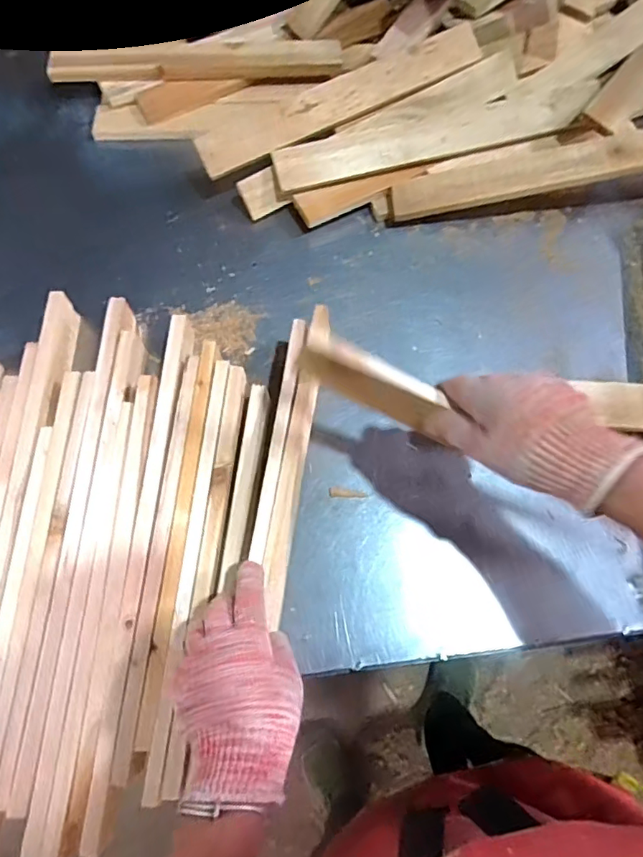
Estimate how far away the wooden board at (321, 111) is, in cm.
66.5
